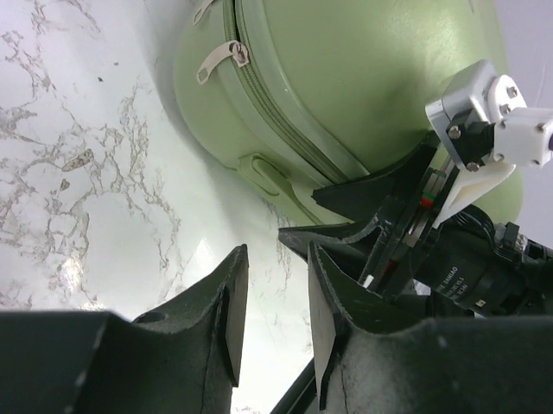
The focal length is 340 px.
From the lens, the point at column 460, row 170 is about 18cm away.
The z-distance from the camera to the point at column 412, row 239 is 19cm.
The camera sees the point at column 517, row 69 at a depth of 63cm.
